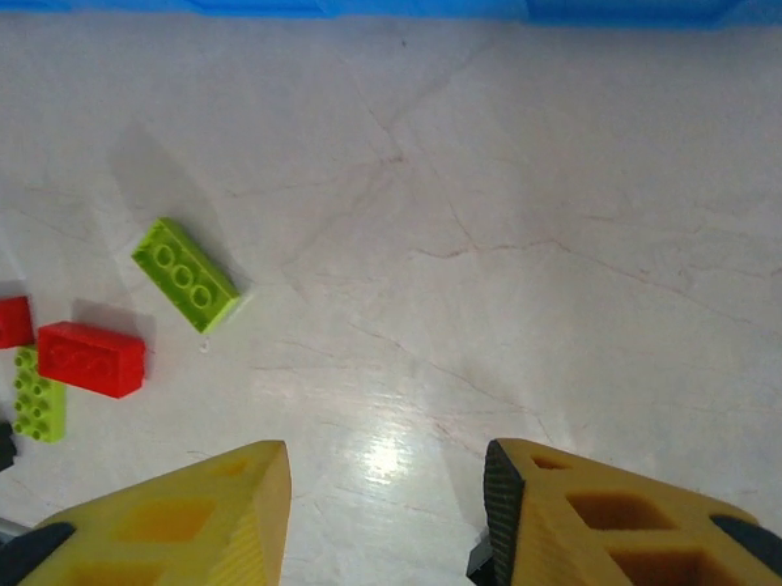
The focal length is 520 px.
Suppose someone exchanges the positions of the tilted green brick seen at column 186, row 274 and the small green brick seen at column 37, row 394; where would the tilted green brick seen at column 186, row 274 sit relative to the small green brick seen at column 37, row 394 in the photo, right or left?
left

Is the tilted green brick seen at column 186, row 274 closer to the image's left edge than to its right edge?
yes

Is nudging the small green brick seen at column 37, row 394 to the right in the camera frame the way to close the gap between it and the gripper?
yes

